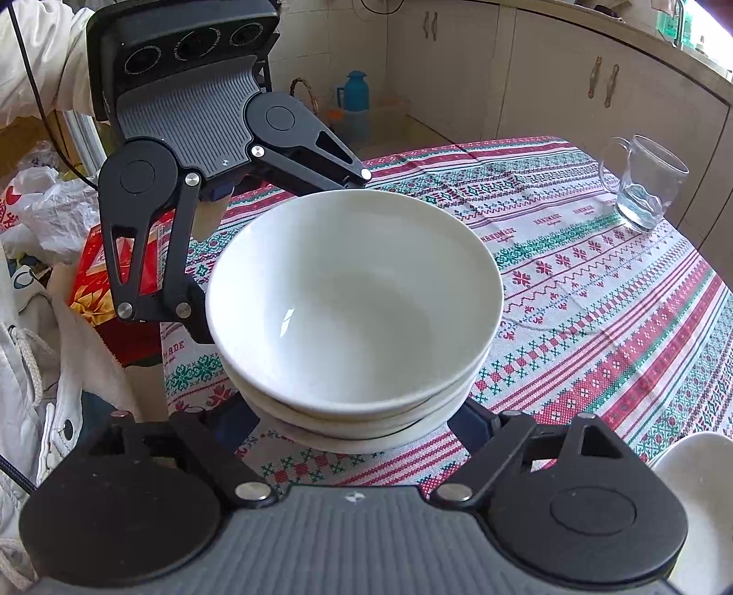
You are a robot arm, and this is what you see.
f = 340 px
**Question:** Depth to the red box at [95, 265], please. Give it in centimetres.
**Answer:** ~47.1 cm

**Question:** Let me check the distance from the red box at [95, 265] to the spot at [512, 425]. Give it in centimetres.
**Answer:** ~64.3 cm

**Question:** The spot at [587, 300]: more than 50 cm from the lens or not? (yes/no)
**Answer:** no

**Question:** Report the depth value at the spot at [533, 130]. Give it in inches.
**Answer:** ~36.3 in

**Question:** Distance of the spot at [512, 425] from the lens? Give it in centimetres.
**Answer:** ~8.3 cm

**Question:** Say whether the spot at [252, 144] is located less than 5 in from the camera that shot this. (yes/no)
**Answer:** no

